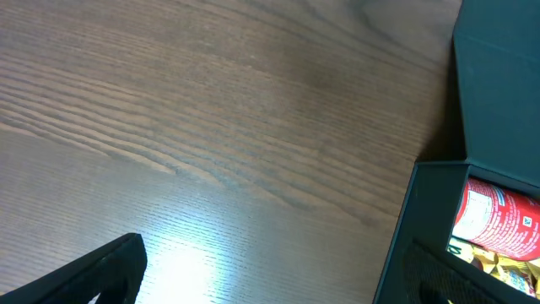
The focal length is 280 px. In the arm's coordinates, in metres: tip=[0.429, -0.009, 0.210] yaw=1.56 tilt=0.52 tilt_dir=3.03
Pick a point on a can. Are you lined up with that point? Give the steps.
Can: pixel (498, 219)
Where the gripper would land: (259, 194)
Gap right in the picture ≈ 0.223 m
Gap up in the picture ≈ -0.017 m
Picture right, in the arm's axes = (cos(yaw), sin(yaw)) = (cos(1.56), sin(1.56)) = (0.011, 1.000)
Picture up, in the arm's axes = (-sin(yaw), cos(yaw)) = (-1.000, 0.011)
Move = gap right × picture right + gap up × picture up = 0.223 × (0.011, 1.000) + (-0.017) × (-1.000, 0.011) = (0.019, 0.223) m
Goal = tip + move = (0.429, -0.009) + (0.019, 0.223) = (0.448, 0.214) m
Distance to move = √(0.019² + 0.223²) = 0.224 m
Lined up (within 0.02 m)? 0.224 ≥ 0.02, so no
